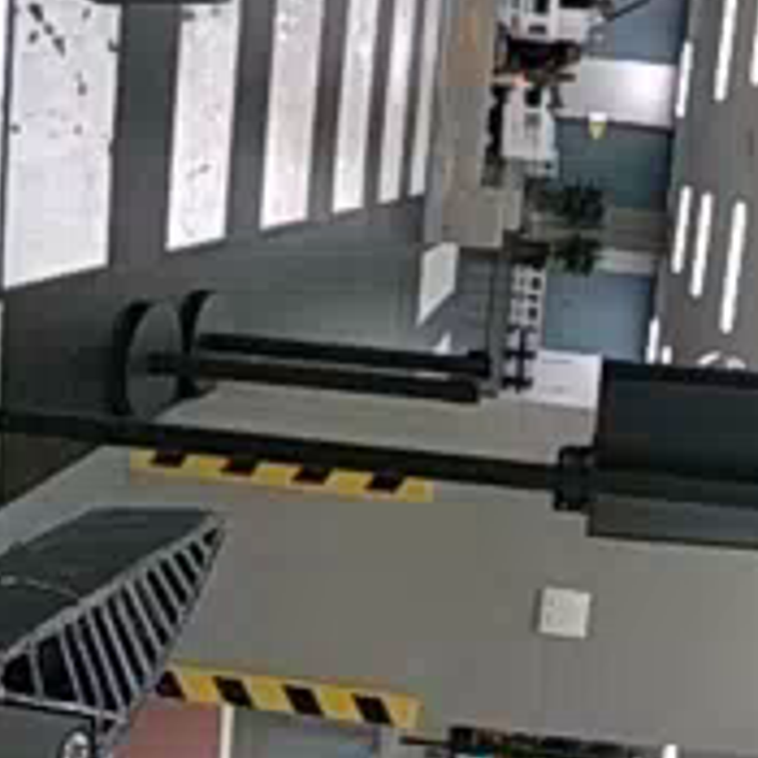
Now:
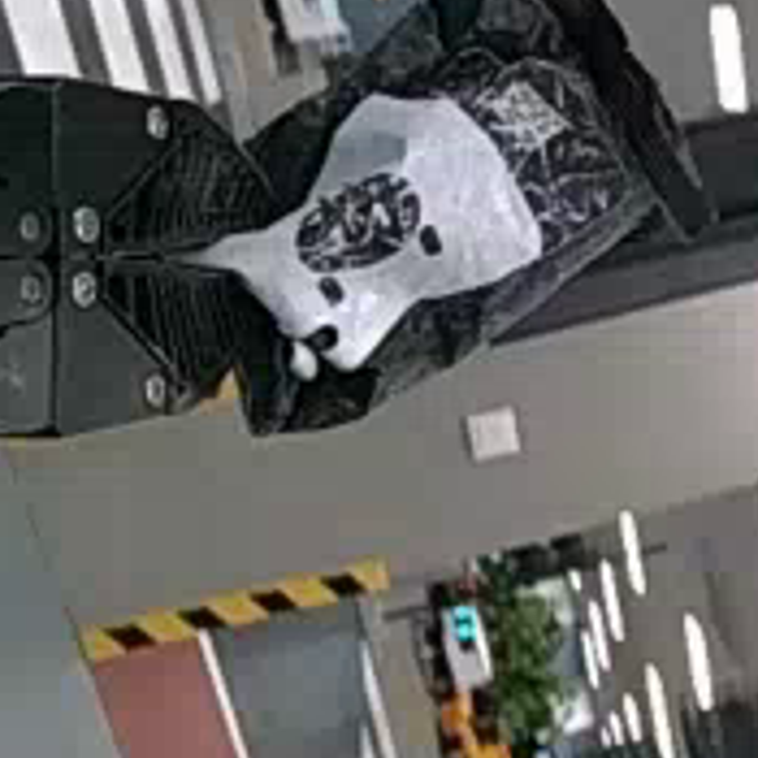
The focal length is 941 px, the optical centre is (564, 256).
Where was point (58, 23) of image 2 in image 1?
[310, 99]
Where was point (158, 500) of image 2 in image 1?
[236, 562]
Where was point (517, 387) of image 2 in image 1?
[602, 575]
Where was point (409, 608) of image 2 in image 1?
[429, 740]
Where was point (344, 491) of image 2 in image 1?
[404, 617]
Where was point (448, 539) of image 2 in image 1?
[486, 703]
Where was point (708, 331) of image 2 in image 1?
out of view
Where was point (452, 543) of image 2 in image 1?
[488, 709]
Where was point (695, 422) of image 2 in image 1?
out of view
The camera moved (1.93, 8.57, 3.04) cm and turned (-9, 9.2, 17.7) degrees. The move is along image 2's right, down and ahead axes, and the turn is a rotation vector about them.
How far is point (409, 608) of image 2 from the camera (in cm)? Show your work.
Match in image 1: (429, 740)
Lens distortion: small
With the camera's turn undone = (429, 740) rotated by (9, -9.2, -17.7) degrees = (414, 615)
Disparity in y = 615 - 608 = 7 px, too small to triangulate
Depth ~ 809.2 cm
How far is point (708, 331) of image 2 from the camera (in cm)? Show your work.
Match in image 1: out of view, so can't triangulate
Depth ~ 254.1 cm
